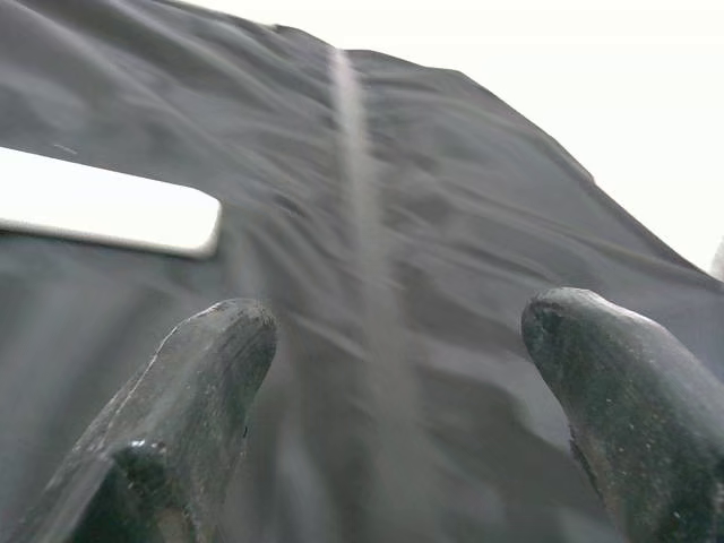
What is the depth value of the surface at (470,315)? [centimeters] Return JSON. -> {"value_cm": 18.1}
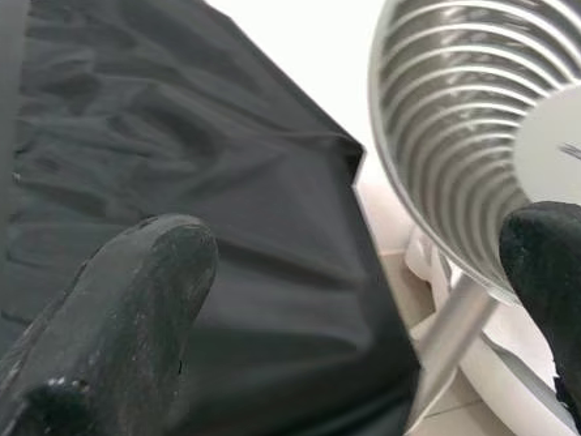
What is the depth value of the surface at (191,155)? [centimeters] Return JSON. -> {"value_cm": 22.0}
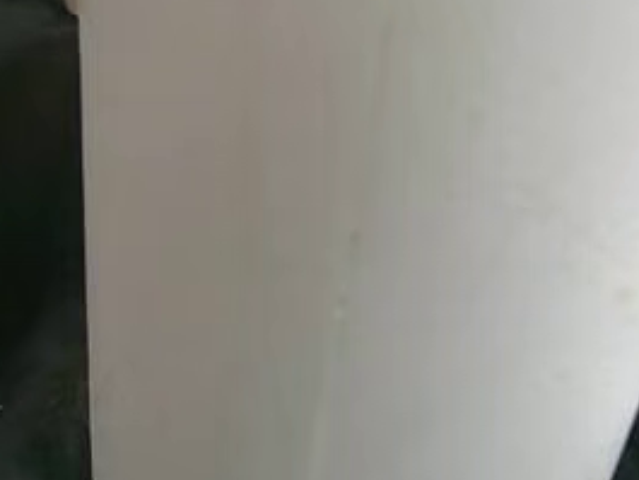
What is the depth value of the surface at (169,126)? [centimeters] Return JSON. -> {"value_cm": 5.4}
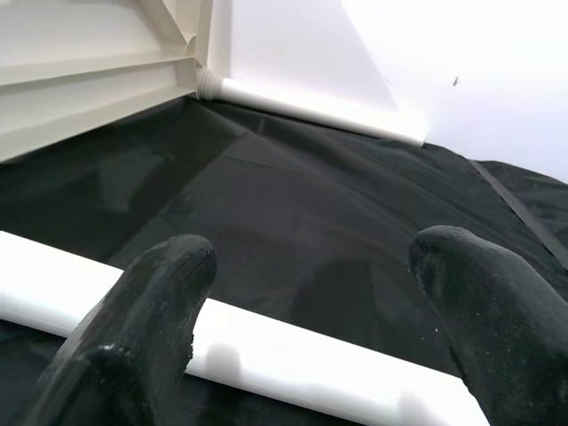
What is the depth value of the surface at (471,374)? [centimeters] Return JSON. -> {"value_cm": 7.7}
